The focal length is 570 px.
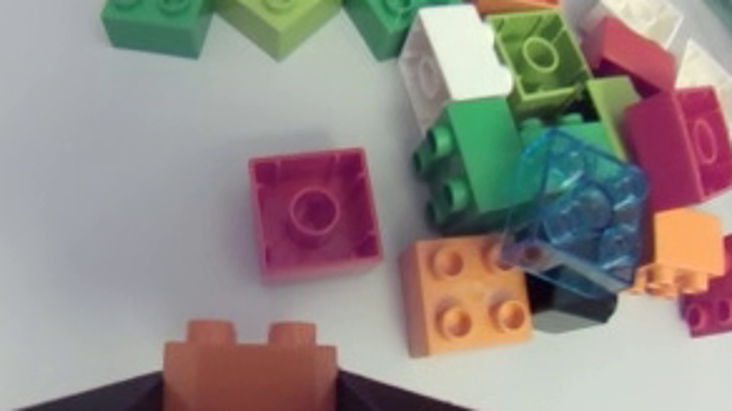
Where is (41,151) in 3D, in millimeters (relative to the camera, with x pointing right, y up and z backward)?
(-103, 19, -162)

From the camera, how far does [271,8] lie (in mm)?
167

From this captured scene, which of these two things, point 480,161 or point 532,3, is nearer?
point 480,161

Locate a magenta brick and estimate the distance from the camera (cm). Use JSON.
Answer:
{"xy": [317, 211], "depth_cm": 15.5}

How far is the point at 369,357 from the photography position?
161 millimetres

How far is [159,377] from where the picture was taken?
8.9 centimetres

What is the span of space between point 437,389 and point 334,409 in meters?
0.075

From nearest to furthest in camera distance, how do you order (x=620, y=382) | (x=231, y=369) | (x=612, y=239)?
1. (x=231, y=369)
2. (x=612, y=239)
3. (x=620, y=382)

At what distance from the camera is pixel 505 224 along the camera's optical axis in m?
0.158

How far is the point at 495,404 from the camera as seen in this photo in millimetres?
164

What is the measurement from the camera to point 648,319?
0.182 m

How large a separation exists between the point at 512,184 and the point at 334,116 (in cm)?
6.3

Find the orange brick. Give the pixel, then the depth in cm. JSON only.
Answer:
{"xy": [251, 387], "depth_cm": 9.2}

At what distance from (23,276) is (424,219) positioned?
0.411ft

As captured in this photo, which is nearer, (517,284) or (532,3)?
(517,284)

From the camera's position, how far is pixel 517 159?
15.4cm

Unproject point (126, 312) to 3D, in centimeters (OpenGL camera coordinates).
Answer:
(-6.9, -3.1, -15.2)

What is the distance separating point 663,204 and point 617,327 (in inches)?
1.97

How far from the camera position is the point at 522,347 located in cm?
17.1
